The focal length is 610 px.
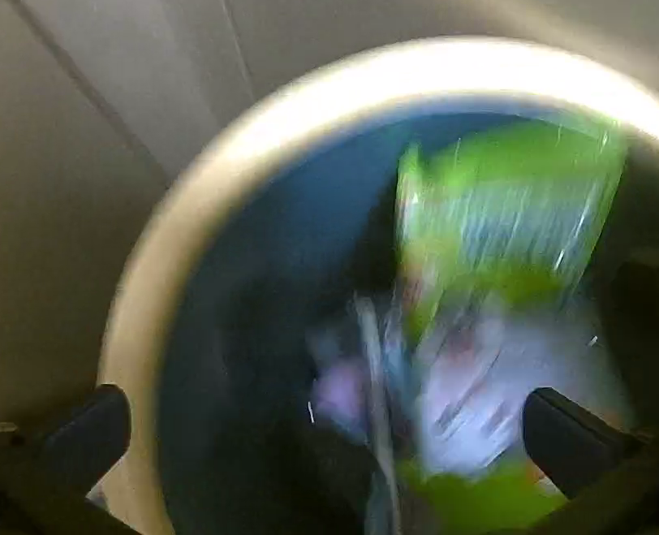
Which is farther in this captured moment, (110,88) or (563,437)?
(110,88)

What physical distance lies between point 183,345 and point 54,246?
12.3cm

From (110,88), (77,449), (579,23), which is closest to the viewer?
(77,449)

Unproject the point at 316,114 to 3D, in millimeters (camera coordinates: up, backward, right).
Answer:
(57, -220, -5)

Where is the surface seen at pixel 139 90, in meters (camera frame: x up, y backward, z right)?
(0.102, -0.330, -0.111)

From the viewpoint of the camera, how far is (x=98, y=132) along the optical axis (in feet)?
0.999

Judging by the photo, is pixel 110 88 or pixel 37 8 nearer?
pixel 37 8

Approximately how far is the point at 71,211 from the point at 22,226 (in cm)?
4.4

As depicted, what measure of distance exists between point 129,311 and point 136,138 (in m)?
0.173

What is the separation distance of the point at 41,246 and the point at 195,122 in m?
0.174

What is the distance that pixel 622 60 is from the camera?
0.695ft

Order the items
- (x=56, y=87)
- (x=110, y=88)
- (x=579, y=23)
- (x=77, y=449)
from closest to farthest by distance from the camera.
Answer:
(x=77, y=449)
(x=579, y=23)
(x=56, y=87)
(x=110, y=88)

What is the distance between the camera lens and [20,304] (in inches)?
11.34

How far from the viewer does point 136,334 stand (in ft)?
0.691

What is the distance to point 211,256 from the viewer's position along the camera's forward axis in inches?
8.94

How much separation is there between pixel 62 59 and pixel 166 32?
0.311ft

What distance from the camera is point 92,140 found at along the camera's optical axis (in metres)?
0.303

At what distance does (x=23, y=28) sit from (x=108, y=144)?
11.0 cm

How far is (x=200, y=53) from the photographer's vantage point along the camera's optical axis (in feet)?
1.136

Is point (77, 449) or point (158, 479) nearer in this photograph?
point (77, 449)

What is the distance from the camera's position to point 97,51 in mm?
273

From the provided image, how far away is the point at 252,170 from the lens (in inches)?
8.65

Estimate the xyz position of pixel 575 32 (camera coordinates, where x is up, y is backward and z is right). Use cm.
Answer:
(9.1, -20.9, 9.6)
